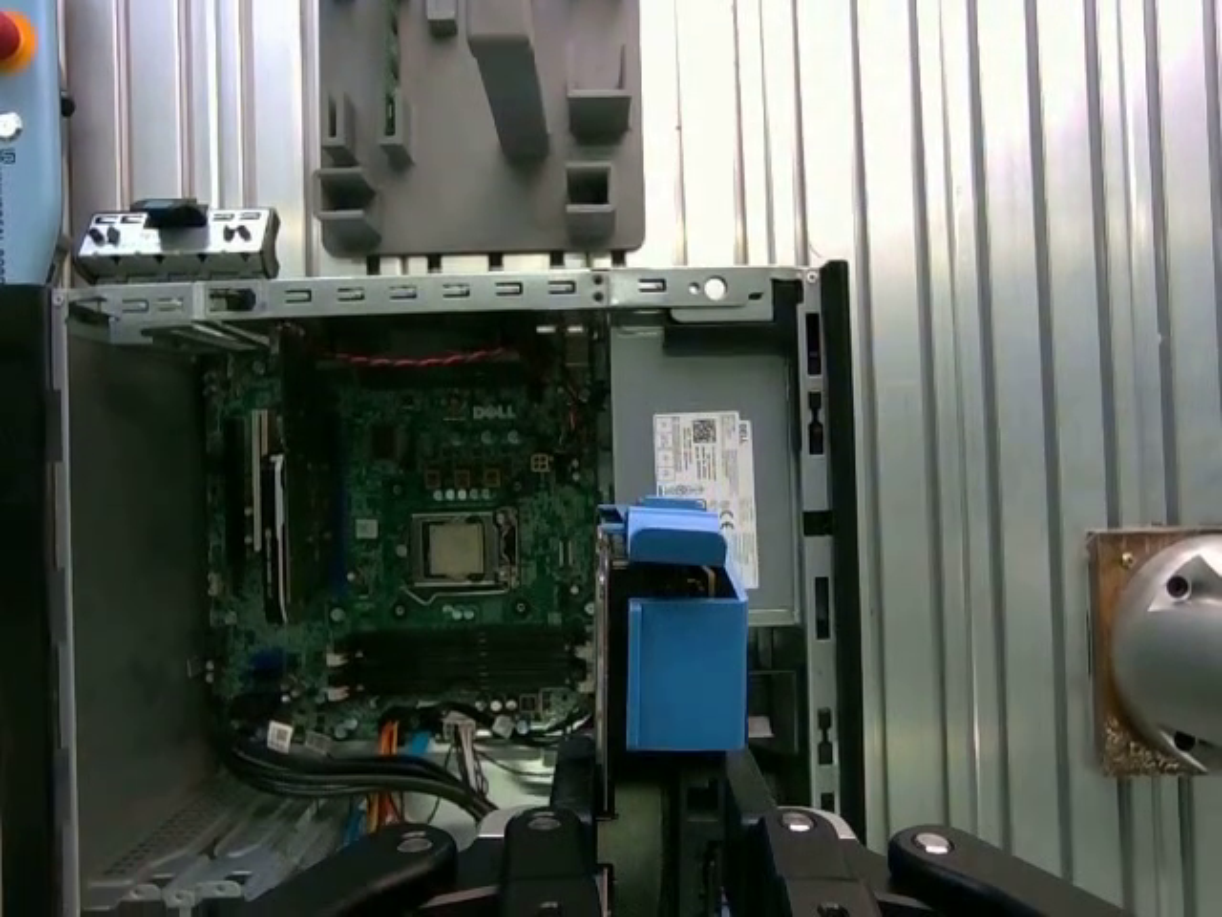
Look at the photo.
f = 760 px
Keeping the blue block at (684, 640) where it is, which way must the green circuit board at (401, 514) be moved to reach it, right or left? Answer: Right
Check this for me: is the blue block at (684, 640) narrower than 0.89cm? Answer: No
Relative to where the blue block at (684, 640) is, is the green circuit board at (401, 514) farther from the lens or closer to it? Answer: Farther
